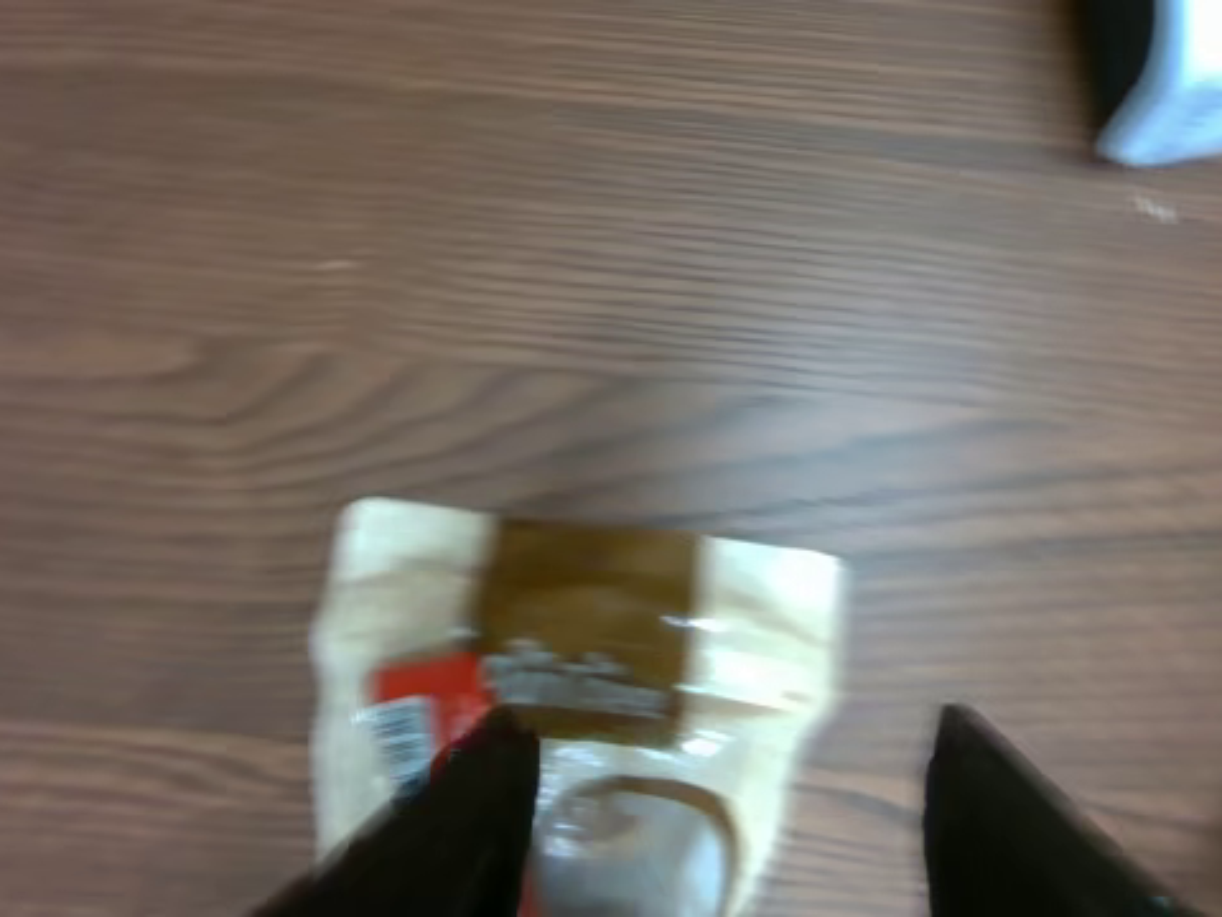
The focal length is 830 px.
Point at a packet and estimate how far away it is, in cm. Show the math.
Location: (650, 638)
Opposite edges: (318, 690), (804, 746)
Size in pixels = sqrt((804 - 318)**2 + (746 - 690)**2) = 489 px
Actual size ~ 14.9 cm
Distance = focal length * actual size / size in pixels = 830 * 14.9 / 489 = 25.3 cm
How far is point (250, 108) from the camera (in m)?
0.27
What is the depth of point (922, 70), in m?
0.28
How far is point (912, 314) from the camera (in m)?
0.27
